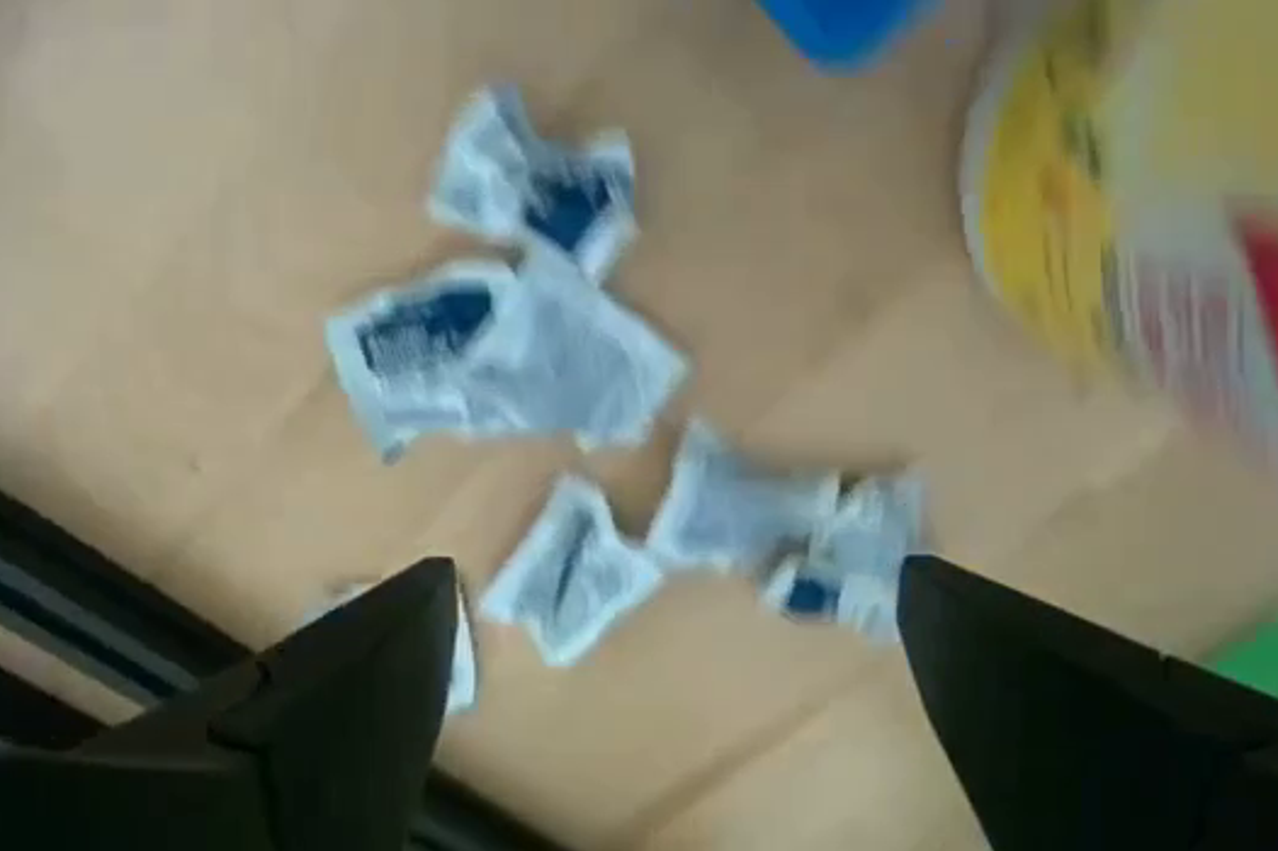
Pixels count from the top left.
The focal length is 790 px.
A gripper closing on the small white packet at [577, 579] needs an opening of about 1.4 inches.
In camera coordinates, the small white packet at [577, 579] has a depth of 8.8 inches.
